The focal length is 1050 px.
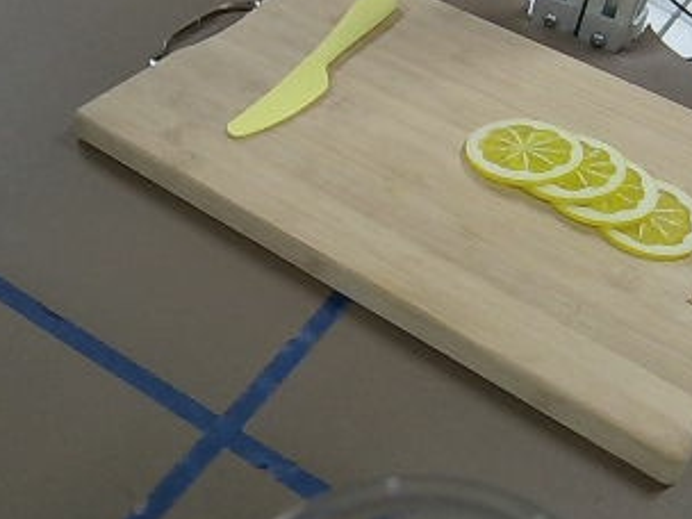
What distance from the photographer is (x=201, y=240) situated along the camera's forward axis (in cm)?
49.8

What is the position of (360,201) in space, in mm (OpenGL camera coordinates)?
(7, 28, -507)

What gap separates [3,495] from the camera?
391mm

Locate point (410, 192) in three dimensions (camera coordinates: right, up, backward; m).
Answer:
(0.032, 0.033, -0.517)

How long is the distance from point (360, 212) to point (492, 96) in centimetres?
13.0

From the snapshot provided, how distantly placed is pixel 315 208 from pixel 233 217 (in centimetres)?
3.9

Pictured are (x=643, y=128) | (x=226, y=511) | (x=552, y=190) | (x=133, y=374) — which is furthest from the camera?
(x=643, y=128)

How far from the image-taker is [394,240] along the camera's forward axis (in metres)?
0.490

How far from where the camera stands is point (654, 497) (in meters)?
0.428

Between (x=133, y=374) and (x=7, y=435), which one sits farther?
(x=133, y=374)

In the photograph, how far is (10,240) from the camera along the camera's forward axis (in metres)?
0.483

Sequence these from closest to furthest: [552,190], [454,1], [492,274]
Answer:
1. [492,274]
2. [552,190]
3. [454,1]

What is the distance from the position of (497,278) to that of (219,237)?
132mm

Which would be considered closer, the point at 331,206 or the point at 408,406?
the point at 408,406

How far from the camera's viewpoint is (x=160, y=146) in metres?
0.518

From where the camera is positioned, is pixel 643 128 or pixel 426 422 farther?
pixel 643 128

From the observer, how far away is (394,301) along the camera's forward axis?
0.467 m

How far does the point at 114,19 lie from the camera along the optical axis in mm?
627

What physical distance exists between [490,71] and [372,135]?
0.101 m

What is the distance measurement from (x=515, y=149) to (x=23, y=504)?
29.2cm

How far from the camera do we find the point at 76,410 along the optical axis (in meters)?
0.421

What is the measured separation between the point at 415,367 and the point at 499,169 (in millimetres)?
122

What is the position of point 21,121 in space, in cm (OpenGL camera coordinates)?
(-17.1, 7.2, -54.6)
